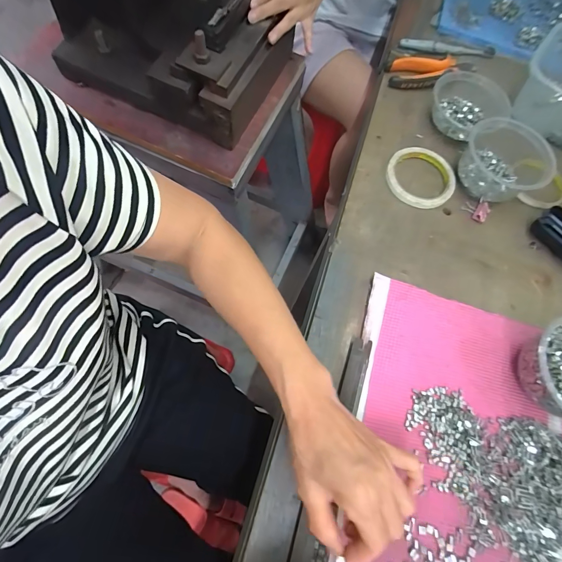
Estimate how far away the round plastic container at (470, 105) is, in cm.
50.0
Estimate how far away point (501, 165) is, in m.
0.446
